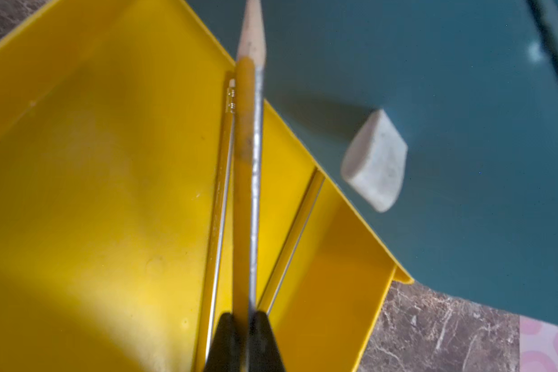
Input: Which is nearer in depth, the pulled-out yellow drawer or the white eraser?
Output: Closer: the white eraser
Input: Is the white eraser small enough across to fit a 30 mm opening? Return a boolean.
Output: True
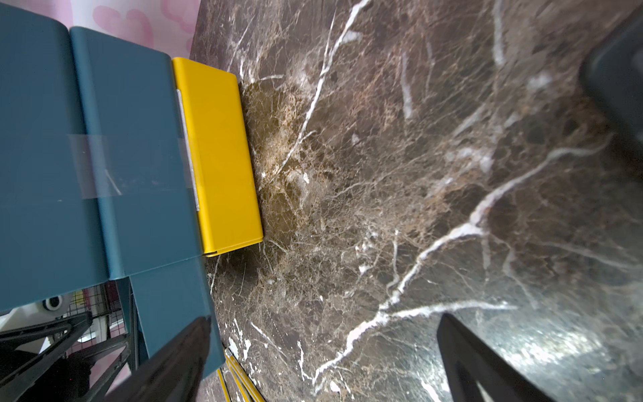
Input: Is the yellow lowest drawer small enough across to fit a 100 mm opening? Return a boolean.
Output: True
